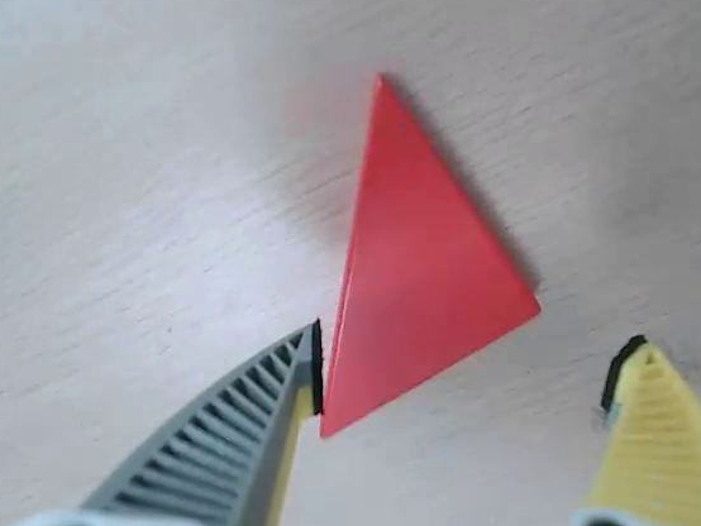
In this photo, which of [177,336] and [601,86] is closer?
[601,86]

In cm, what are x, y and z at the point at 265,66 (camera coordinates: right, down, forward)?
(-1.8, -4.1, 12.0)

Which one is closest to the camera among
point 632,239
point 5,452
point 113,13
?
point 113,13

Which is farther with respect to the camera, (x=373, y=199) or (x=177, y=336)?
(x=177, y=336)

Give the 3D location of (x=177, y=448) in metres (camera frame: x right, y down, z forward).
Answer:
(-0.026, 0.028, 0.088)

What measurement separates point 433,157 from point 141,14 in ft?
0.219

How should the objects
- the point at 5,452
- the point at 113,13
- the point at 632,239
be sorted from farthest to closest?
the point at 5,452, the point at 632,239, the point at 113,13

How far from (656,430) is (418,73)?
0.081 meters

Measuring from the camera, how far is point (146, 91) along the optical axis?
0.403ft

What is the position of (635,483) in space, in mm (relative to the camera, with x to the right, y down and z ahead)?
(42, 33, 86)

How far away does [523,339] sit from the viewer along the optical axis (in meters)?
0.152

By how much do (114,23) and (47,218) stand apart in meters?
0.048

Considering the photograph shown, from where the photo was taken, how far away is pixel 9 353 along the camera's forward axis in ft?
0.499

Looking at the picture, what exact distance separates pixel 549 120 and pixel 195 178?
0.263ft

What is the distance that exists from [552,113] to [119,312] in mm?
114

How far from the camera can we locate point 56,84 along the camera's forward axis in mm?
122

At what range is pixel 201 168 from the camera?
0.130 meters

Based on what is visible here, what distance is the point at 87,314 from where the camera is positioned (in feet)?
0.483

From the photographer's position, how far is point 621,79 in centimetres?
12.2

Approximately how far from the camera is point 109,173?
13.1cm

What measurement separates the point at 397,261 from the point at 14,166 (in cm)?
8.9

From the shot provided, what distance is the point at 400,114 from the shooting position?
12.1 cm

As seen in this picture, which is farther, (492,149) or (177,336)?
(177,336)
